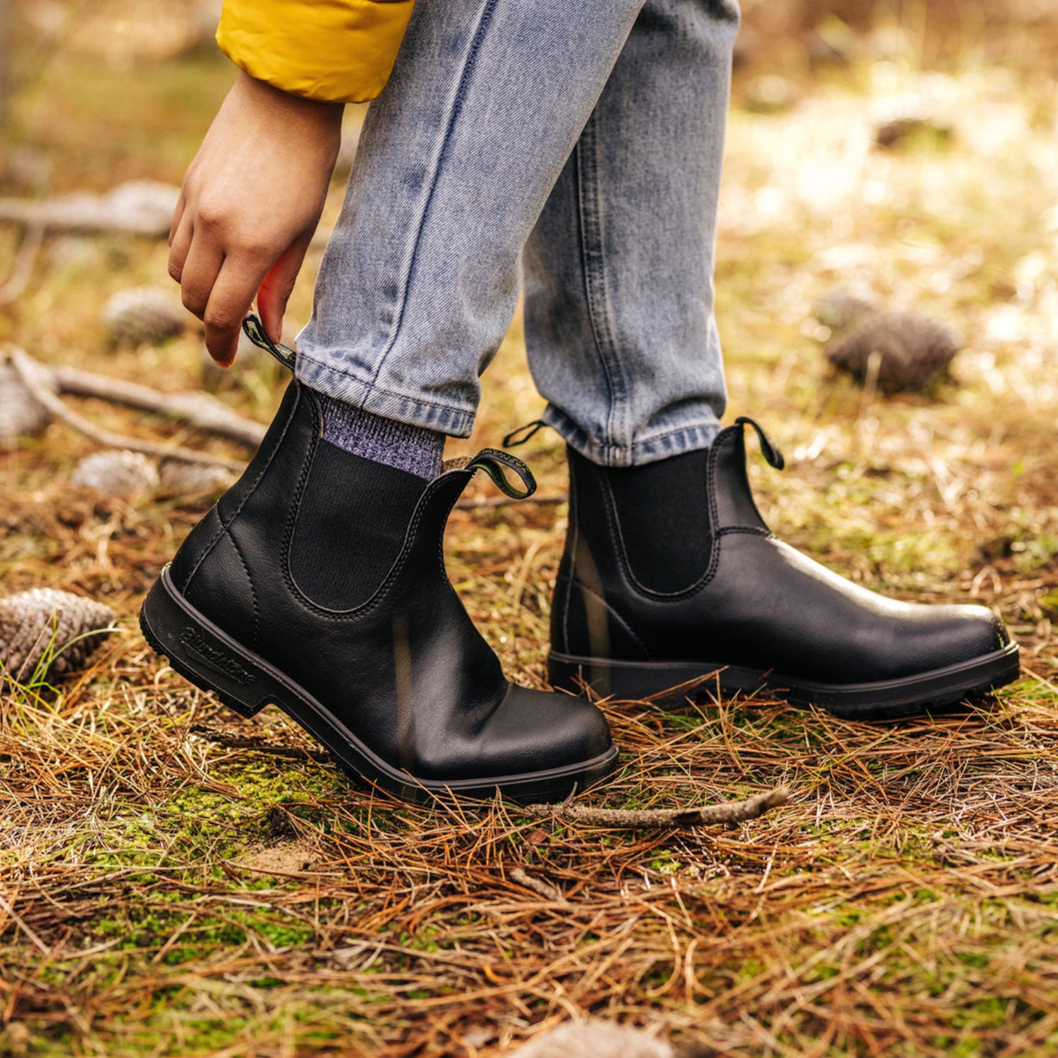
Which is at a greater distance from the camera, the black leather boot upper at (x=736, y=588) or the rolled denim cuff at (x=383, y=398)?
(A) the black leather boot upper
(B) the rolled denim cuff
(A)
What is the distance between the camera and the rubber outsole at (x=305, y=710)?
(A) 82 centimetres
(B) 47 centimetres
(A)
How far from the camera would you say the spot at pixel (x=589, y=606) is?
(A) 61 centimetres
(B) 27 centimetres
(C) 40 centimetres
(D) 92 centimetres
(D)
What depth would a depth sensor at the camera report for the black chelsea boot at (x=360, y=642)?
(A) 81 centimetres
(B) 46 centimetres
(A)
